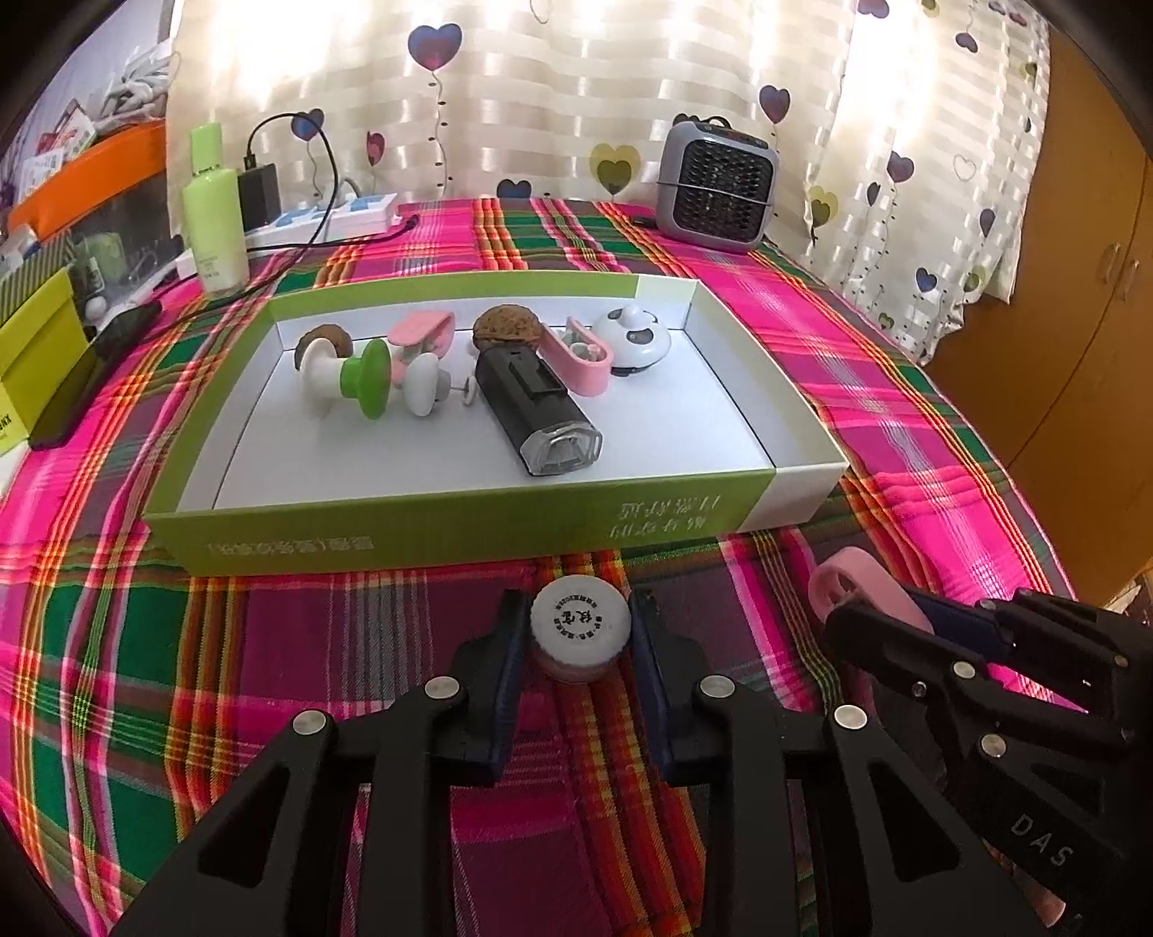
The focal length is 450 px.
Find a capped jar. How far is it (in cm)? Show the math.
Position in the image: (581, 625)
Opposite edges: (580, 574), (580, 680)
Size in pixels = 680 - 574 = 106 px
Real size ≈ 2.8 cm
Distance = focal length × real size / size in pixels = 450 × 2.8 / 106 = 11.9 cm
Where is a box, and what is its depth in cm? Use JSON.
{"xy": [460, 530], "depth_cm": 11.8}
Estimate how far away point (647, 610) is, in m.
0.10
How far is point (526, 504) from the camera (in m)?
0.12
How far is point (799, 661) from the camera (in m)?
0.13
